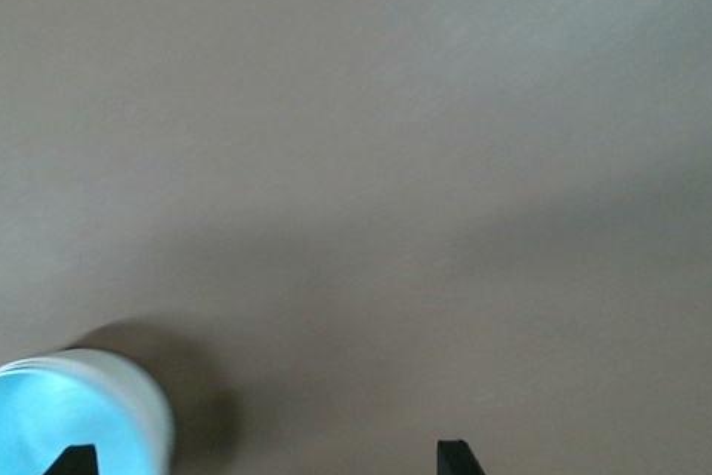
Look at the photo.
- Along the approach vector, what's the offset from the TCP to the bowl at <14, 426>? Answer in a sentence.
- In the pointing direction, the distance still to close between the jaws and the bowl at <14, 426> is 13.6 cm.
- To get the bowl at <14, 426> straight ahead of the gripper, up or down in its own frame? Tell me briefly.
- Move down.
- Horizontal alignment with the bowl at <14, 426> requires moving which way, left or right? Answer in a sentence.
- Aligning the TCP with the bowl at <14, 426> requires a shift to the left.
